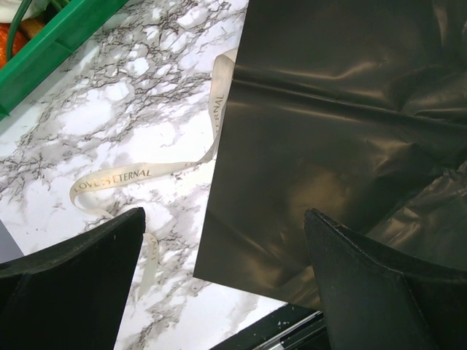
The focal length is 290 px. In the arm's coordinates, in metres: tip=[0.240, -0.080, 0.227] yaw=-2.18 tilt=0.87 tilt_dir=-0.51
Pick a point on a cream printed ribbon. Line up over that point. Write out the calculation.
Cream printed ribbon: at (99, 180)
Going straight down, the gripper lands at: (249, 191)
Gap right in the picture ~ -0.201 m
Gap up in the picture ~ 0.013 m
Picture right, in the arm's axes = (cos(yaw), sin(yaw)) = (cos(-2.18), sin(-2.18)) = (-0.572, -0.820)
Picture up, in the arm's axes = (-sin(yaw), cos(yaw)) = (0.820, -0.572)
Move = gap right * picture right + gap up * picture up = -0.201 * (-0.572, -0.820) + 0.013 * (0.820, -0.572) = (0.126, 0.157) m
Goal = tip + move = (0.240, -0.080) + (0.126, 0.157) = (0.366, 0.077) m
Length of the move = sqrt(0.126**2 + 0.157**2) = 0.201 m
Lined up before the move (within 0.02 m)? 0.201 >= 0.02, so no
